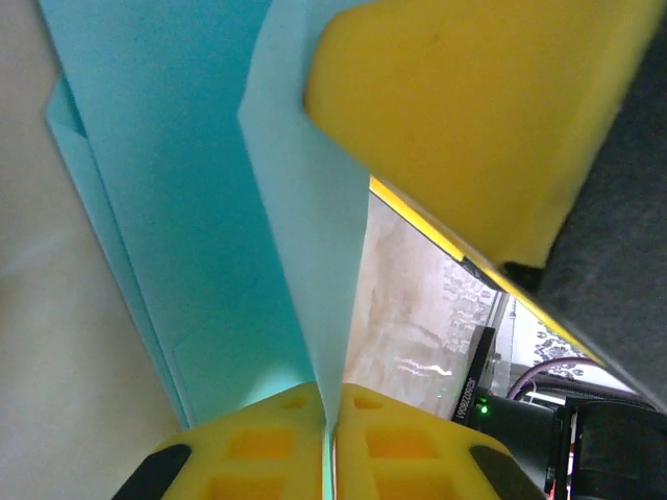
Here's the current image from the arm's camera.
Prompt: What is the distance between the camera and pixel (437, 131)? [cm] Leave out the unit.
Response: 4.7

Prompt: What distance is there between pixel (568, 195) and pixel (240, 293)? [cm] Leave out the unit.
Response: 6.3

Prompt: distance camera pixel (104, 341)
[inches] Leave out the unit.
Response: 2.5

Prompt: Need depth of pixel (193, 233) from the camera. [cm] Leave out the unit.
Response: 7.3

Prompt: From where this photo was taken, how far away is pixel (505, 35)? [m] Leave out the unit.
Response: 0.042

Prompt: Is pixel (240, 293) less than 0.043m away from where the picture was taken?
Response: No.

